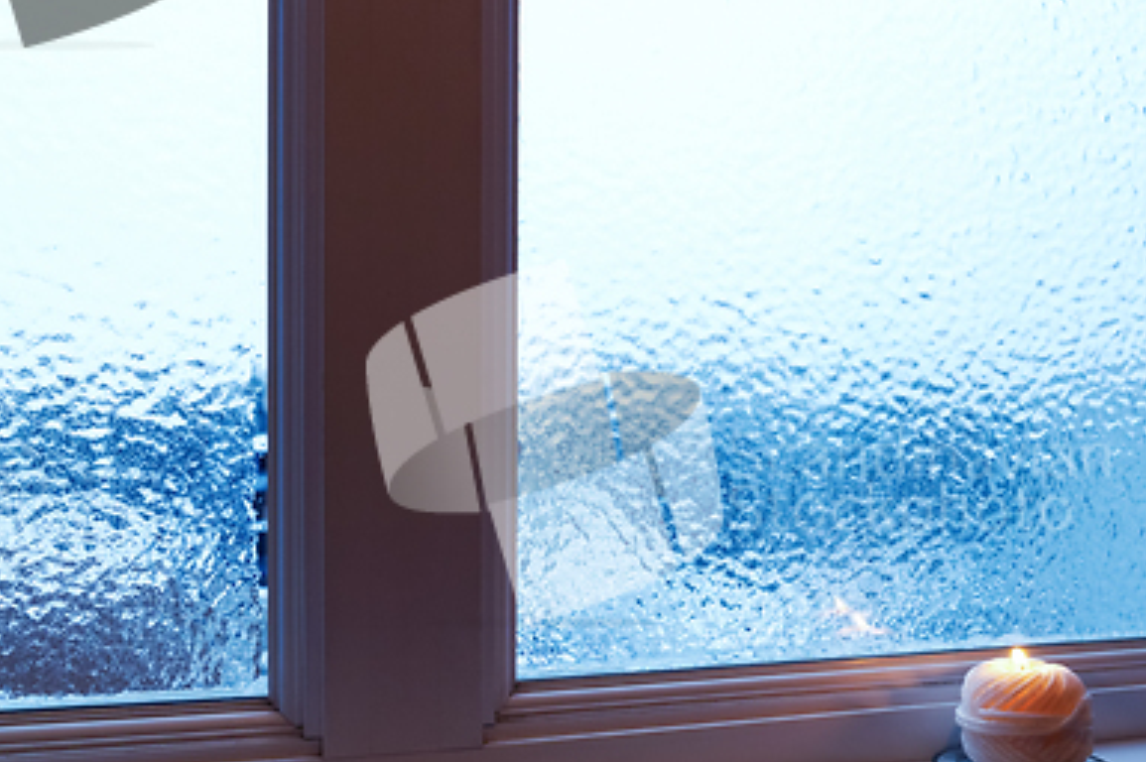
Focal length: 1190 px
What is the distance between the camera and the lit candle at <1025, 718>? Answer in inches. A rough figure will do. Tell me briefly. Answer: The camera sees the lit candle at <1025, 718> at a depth of 26 in.
